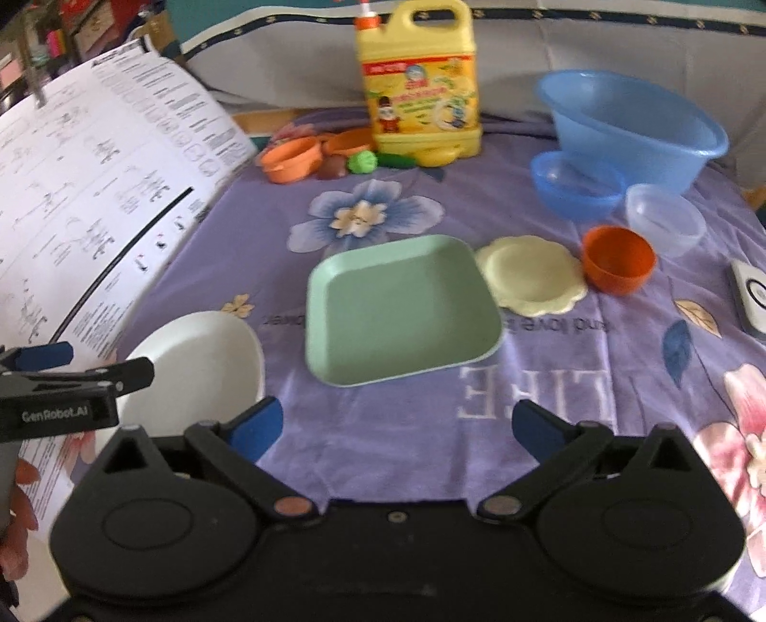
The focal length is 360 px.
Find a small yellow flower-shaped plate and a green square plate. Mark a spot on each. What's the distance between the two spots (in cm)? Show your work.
Small yellow flower-shaped plate: pixel (533, 277), depth ≈ 28.2 cm
Green square plate: pixel (411, 305), depth ≈ 28.4 cm
Gap in the image plane ≈ 10.6 cm
Depth gap = 28.4 - 28.2 = 0.2 cm
Total distance = √(gap in the image plane² + depth gap²) = √(10.6² + 0.2²) = 10.6 cm
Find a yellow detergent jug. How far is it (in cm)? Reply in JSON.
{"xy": [419, 72], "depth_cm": 36.4}
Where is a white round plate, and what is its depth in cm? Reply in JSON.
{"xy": [206, 357], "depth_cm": 27.0}
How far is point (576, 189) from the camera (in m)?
0.358
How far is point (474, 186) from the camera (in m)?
0.393
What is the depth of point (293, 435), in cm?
22.4
